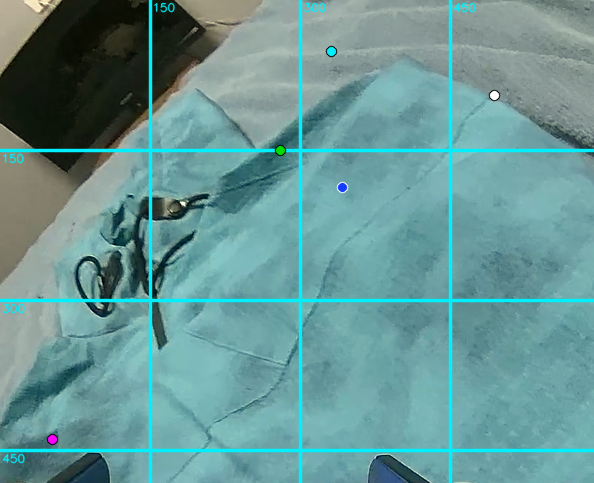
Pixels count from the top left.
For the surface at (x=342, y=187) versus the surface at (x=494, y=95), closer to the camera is the surface at (x=494, y=95).
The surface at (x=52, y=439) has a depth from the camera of 399 mm.
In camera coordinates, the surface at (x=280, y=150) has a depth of 419 mm.
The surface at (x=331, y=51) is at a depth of 526 mm.
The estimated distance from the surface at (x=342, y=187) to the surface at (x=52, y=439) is 354 mm.
